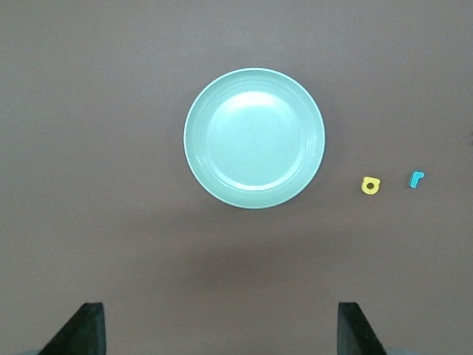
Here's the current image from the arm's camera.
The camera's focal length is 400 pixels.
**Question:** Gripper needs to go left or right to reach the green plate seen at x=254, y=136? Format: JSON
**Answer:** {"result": "right"}

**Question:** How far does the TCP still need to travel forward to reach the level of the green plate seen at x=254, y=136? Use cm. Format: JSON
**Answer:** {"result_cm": 41.2}

